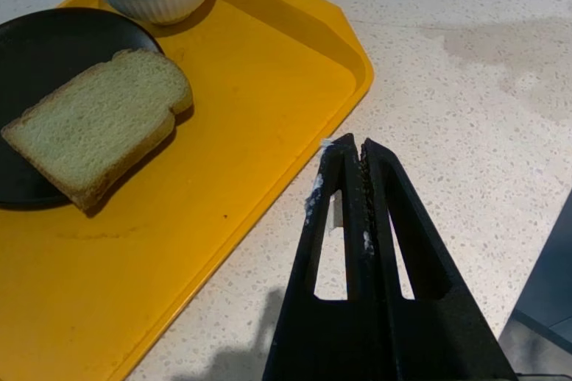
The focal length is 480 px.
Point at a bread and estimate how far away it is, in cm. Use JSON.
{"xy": [86, 133], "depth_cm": 36.6}
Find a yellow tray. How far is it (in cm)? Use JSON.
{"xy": [4, 326], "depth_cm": 33.0}
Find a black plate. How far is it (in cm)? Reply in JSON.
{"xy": [30, 54], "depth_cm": 43.4}
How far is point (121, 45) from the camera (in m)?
0.437
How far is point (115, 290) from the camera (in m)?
0.343
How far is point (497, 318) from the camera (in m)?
0.336
